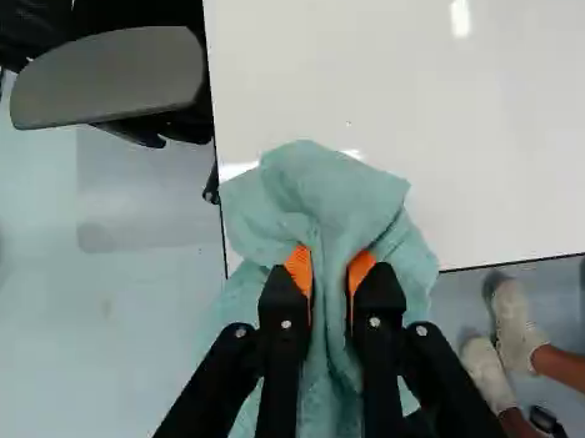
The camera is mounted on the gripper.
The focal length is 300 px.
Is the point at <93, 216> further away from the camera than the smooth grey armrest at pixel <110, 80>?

yes

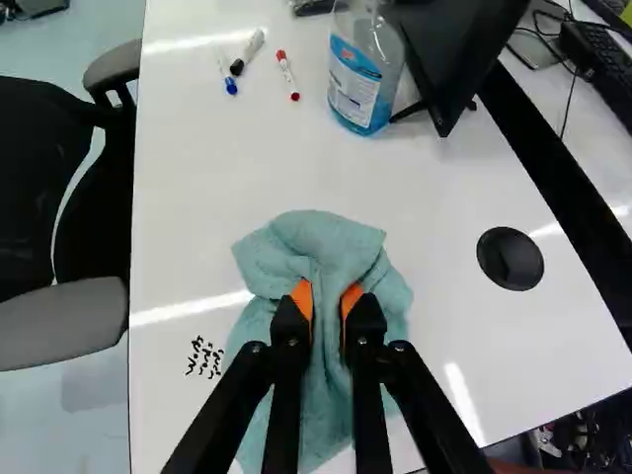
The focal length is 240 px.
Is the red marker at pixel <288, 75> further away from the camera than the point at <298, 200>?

yes

